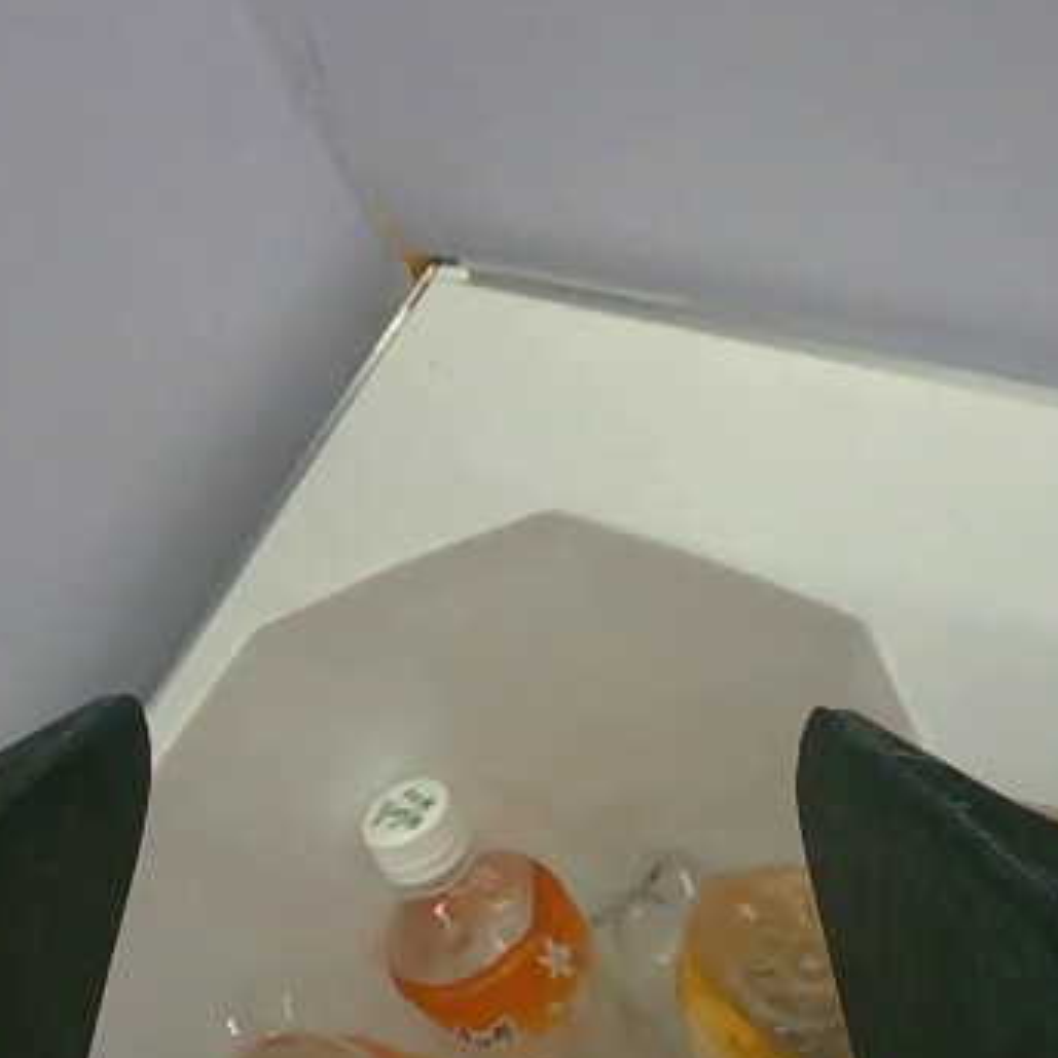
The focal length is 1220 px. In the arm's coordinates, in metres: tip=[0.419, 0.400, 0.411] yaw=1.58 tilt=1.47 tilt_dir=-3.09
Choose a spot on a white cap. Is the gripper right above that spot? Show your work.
White cap: at (417, 837)
Spot straight below the gripper: (771, 1055)
Offset right in the picture: about -0.096 m
Offset up in the picture: about 0.070 m
Picture right, in the arm's axes = (cos(yaw), sin(yaw)) = (cos(1.58), sin(1.58)) = (-0.009, 1.000)
Picture up, in the arm's axes = (-sin(yaw), cos(yaw)) = (-1.000, -0.009)
Move = offset right * picture right + offset up * picture up = -0.096 * (-0.009, 1.000) + 0.070 * (-1.000, -0.009) = (-0.069, -0.097) m
Target = tip + move = (0.419, 0.400) + (-0.069, -0.097) = (0.350, 0.303) m
Length of the move = sqrt((-0.069)^2 + (-0.097)^2) = 0.119 m
Lined up (within 0.02 m)? 0.119 >= 0.02, so no
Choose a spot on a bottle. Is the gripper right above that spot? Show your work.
Bottle: at (491, 954)
Spot straight below the gripper: (771, 1055)
Offset right in the picture: about -0.086 m
Offset up in the picture: about 0.044 m
Picture right, in the arm's axes = (cos(yaw), sin(yaw)) = (cos(1.58), sin(1.58)) = (-0.009, 1.000)
Picture up, in the arm's axes = (-sin(yaw), cos(yaw)) = (-1.000, -0.009)
Move = offset right * picture right + offset up * picture up = -0.086 * (-0.009, 1.000) + 0.044 * (-1.000, -0.009) = (-0.043, -0.086) m
Target = tip + move = (0.419, 0.400) + (-0.043, -0.086) = (0.376, 0.314) m
Length of the move = sqrt((-0.043)^2 + (-0.086)^2) = 0.096 m
Lined up (within 0.02 m)? 0.096 >= 0.02, so no
